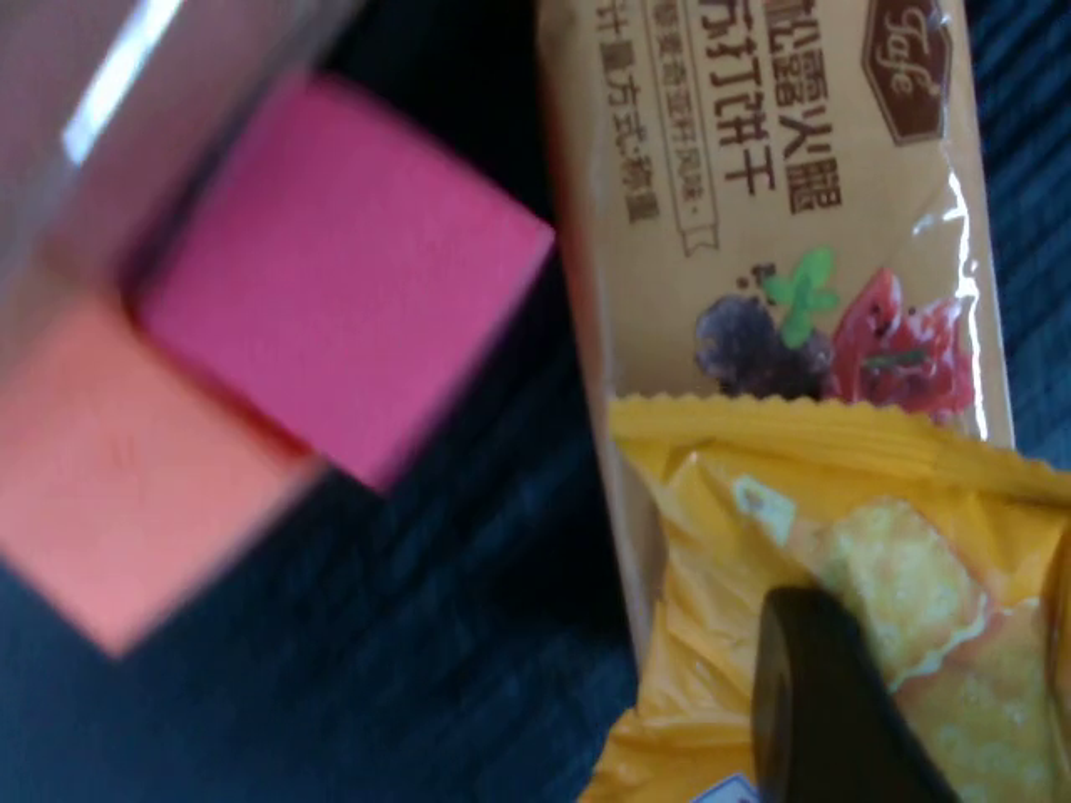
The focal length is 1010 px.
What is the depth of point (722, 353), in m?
0.131
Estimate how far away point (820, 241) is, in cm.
12.7
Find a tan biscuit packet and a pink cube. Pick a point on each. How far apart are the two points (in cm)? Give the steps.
Tan biscuit packet: at (770, 201), depth: about 12.7 cm
Pink cube: at (337, 276), depth: about 12.1 cm
Gap across the image: about 5.4 cm
Depth gap = 12.7 - 12.1 = 0.6 cm
Distance = sqrt(gap across the image^2 + depth gap^2) = sqrt(5.4^2 + 0.6^2) = 5.4 cm
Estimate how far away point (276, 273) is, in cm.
12.2
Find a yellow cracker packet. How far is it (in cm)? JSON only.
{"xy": [839, 537], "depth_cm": 10.7}
